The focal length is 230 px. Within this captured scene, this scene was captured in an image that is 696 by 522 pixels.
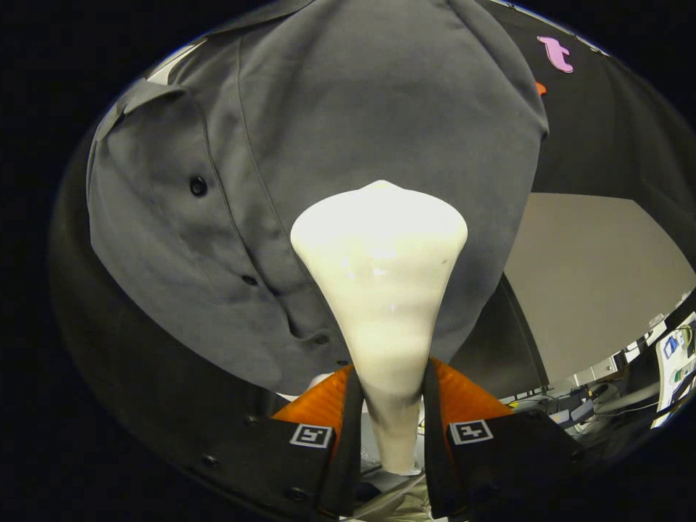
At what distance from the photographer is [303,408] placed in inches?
3.35

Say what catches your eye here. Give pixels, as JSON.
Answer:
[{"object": "pale flat panel", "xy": [589, 283]}, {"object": "white garment steamer", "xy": [380, 290]}, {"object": "grey shirt", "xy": [328, 145]}]

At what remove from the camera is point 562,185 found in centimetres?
70.6

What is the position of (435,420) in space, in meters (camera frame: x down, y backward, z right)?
(0.075, -0.067, 0.031)

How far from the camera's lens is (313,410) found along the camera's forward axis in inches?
3.30

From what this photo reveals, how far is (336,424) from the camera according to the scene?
0.07 metres

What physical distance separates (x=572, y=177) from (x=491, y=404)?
1.28 m

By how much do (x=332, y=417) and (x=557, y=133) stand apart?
1.21 metres

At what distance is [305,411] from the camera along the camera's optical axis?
0.08 meters

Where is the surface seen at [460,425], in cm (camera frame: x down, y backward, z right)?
(7.0, -5.6, 3.7)

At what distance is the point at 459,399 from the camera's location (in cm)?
8.0

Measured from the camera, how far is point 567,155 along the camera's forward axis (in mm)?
580

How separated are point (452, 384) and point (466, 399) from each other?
0.02 meters

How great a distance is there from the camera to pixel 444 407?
76mm

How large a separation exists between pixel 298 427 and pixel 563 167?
1.28 metres
